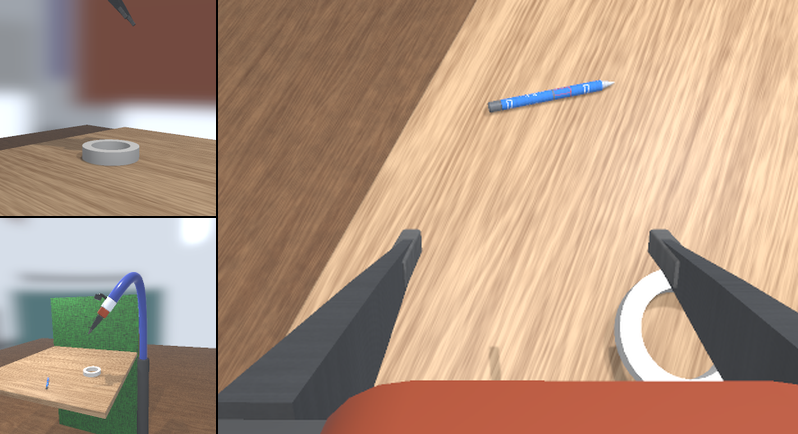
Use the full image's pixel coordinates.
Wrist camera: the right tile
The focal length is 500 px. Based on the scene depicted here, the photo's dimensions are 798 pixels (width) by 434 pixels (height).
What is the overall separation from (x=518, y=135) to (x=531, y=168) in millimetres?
39

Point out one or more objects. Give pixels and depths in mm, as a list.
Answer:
- marker (547, 96): 510 mm

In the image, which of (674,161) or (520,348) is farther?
(674,161)

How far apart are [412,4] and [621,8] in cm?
134.4

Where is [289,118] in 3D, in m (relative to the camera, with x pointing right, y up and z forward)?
(-0.697, 0.316, 1.563)

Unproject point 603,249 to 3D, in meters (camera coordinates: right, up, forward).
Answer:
(0.090, -0.031, 0.466)

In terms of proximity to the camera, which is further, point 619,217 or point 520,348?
point 619,217

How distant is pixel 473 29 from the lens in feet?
1.80

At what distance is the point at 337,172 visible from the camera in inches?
59.11

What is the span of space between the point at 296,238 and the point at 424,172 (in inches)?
42.76

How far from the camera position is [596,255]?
0.46 meters

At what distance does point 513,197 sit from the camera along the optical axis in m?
0.48

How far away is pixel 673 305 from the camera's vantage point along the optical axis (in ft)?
1.48

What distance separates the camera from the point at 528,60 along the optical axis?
21.09 inches

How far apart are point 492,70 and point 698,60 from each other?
22.4 cm

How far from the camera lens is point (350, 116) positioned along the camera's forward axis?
1566mm

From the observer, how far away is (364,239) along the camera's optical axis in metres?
0.47
